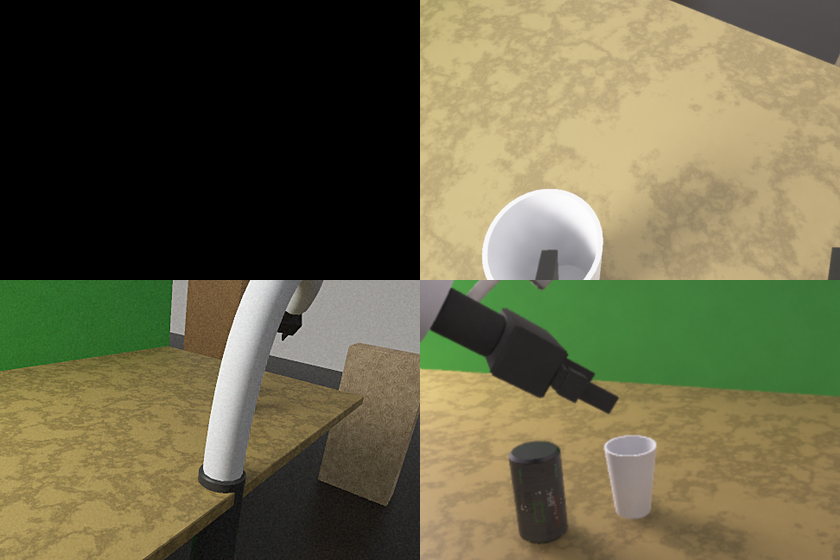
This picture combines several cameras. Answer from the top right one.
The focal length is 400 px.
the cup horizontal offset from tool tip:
left by 6.7 centimetres
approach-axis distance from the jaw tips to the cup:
15.6 centimetres
